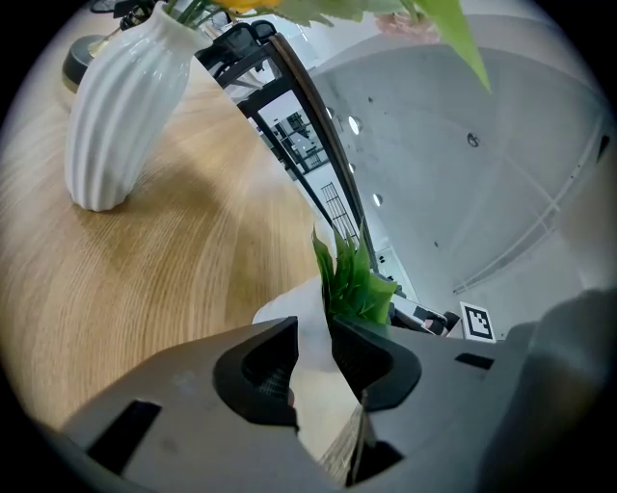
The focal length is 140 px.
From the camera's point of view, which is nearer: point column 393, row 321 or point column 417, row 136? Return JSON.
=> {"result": "point column 393, row 321"}
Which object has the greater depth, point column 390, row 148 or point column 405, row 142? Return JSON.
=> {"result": "point column 390, row 148"}
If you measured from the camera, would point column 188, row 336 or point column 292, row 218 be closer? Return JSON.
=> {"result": "point column 188, row 336"}
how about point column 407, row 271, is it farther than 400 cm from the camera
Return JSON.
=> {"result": true}
